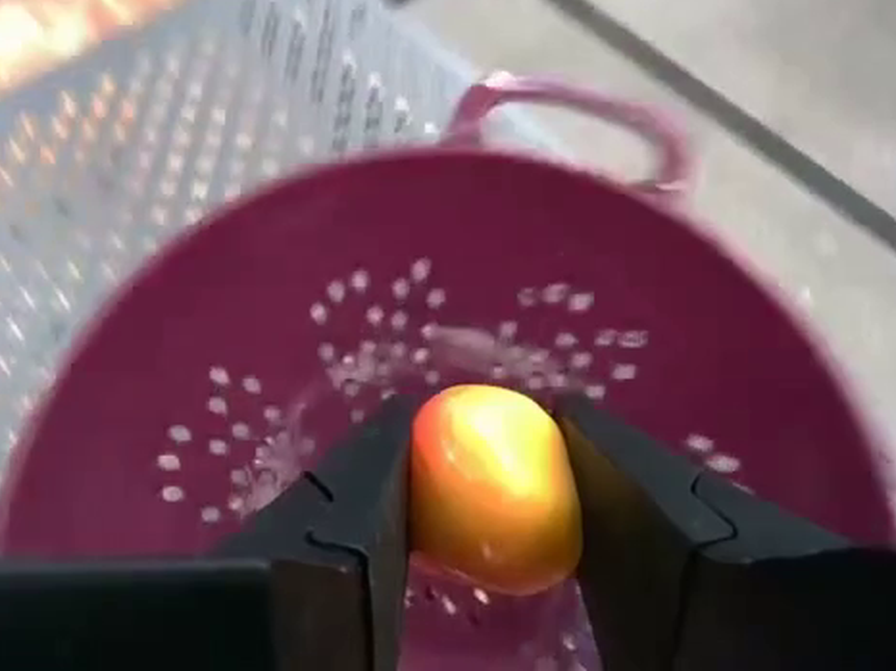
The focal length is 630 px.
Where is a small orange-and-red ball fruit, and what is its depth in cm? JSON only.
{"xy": [493, 489], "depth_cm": 8.3}
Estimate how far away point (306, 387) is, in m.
0.157
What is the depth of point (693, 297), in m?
0.128
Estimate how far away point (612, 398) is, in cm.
15.1
